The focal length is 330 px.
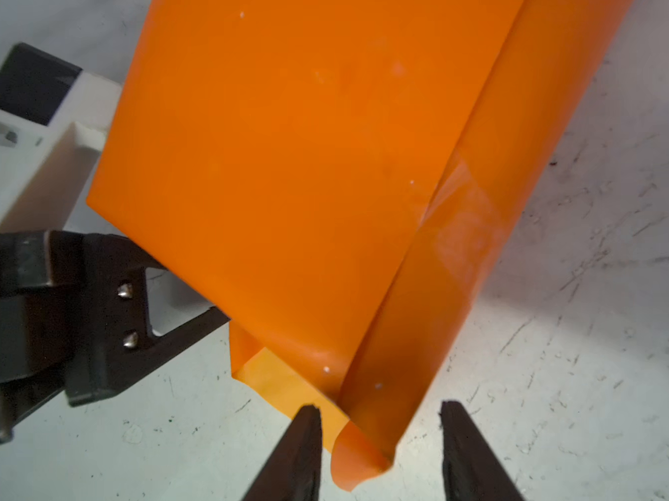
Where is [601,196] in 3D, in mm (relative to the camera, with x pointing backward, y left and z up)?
(-130, -115, 22)

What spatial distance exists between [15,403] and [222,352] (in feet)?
0.31

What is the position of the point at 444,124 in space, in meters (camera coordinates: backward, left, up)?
(-0.080, -0.028, 0.030)

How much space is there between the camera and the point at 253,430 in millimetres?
208

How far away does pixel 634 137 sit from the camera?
12.4 cm

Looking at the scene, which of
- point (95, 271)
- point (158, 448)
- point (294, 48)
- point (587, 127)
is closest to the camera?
point (294, 48)

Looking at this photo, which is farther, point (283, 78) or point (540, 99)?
point (283, 78)

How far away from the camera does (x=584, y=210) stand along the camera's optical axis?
133 mm

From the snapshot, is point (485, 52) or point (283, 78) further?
point (283, 78)

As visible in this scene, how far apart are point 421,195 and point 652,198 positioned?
0.12 metres

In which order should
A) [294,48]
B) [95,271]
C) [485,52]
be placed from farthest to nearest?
1. [95,271]
2. [294,48]
3. [485,52]

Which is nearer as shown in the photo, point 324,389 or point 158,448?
point 324,389

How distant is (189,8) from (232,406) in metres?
0.19

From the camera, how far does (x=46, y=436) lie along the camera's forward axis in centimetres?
28.6

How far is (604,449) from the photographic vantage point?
13.3cm

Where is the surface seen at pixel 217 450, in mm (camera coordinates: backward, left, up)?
(-220, 68, -112)

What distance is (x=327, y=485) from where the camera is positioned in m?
0.19

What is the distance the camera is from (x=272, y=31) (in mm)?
101

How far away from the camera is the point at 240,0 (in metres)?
0.11

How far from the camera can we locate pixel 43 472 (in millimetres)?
288

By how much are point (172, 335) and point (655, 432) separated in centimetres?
21.4

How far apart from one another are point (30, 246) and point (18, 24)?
0.926 feet

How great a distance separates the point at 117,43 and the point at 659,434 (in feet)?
1.23
